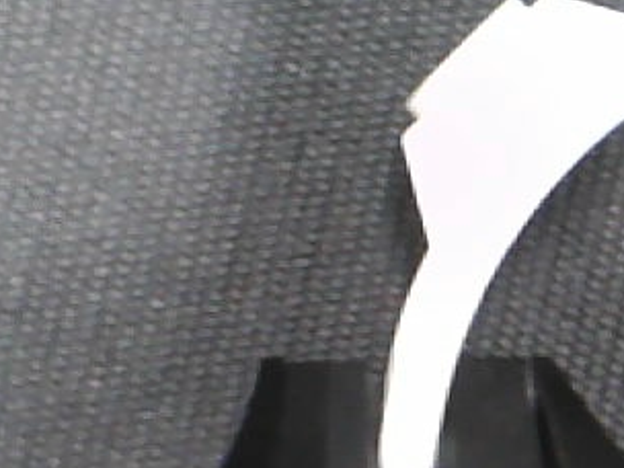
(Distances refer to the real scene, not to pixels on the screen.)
how far apart pixel column 493, row 364 and pixel column 136, row 68
Tell me briefly.
=> Around 57 millimeters, point to point.
pixel column 97, row 134 further from lens than pixel column 557, row 58
Return a boolean.
=> True
Which is nearer to the camera, would you say: pixel column 493, row 364 or pixel column 124, row 310? Answer in a sentence.
=> Pixel column 493, row 364 is closer to the camera.
Please estimate how far pixel column 124, row 310 lies from pixel column 610, row 154. Tell me briefly.
=> Straight line: 63 millimeters.
Where along the depth axis is pixel column 376, row 271, counting from the camera? Tell me briefly.
=> Looks like 126 millimeters.
